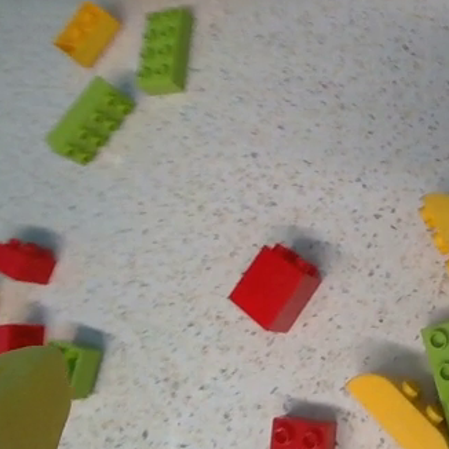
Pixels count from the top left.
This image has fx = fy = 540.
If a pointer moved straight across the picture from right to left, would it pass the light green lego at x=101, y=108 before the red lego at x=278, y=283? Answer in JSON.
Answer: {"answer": "no"}
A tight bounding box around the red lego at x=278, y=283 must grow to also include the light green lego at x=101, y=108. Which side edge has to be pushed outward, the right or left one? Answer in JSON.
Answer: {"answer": "left"}
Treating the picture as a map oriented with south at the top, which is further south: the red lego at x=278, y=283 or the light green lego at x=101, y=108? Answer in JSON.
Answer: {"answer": "the light green lego"}
